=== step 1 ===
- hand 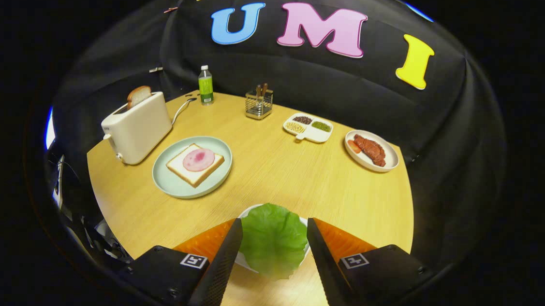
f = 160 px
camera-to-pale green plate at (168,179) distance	308 mm
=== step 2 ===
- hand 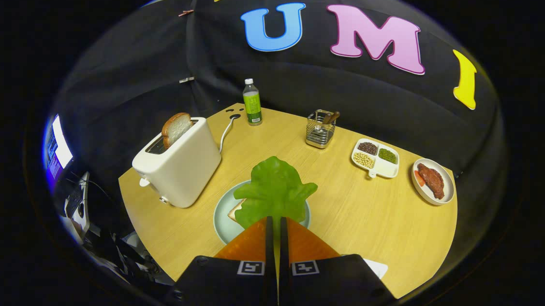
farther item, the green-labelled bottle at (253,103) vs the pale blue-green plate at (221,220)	the green-labelled bottle
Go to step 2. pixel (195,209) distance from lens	335 mm
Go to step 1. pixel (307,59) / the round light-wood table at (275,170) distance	531 mm
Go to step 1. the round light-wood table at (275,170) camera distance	379 mm
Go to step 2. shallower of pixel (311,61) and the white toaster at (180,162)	the white toaster at (180,162)
